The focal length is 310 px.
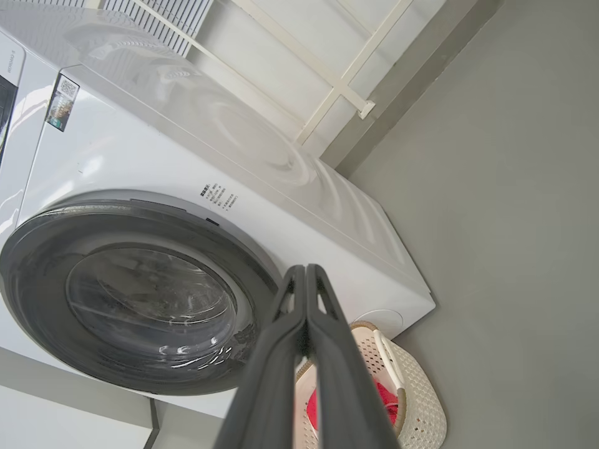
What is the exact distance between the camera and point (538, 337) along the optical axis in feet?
1.488

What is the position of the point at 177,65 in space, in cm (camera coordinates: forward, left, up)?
(56.7, 23.0, 29.9)

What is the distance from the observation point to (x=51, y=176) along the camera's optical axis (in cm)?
38.5

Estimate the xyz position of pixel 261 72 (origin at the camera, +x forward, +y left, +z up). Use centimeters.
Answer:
(114.4, 14.6, 57.1)

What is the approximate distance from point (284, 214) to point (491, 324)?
1.305 feet

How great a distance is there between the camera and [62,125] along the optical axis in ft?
1.157

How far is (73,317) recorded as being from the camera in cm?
51.7

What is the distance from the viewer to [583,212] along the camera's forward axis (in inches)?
18.48

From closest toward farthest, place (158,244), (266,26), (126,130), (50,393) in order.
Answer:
(126,130), (158,244), (266,26), (50,393)

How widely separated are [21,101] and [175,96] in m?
0.191

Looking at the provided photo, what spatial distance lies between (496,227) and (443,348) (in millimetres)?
246

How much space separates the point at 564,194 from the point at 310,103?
0.917 metres

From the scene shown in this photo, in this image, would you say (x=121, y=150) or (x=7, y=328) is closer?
(x=121, y=150)

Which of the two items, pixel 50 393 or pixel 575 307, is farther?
pixel 50 393

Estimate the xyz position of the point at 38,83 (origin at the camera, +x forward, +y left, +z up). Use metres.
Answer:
(0.325, 0.290, 0.157)

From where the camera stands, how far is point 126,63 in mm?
434

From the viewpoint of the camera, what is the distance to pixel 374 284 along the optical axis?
53.4cm

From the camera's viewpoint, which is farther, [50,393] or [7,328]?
[50,393]

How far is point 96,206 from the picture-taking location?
39.1 cm

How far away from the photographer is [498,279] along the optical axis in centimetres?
54.3

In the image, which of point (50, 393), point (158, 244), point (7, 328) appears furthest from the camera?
point (50, 393)

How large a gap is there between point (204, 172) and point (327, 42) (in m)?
0.946

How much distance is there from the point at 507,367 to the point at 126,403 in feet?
6.137
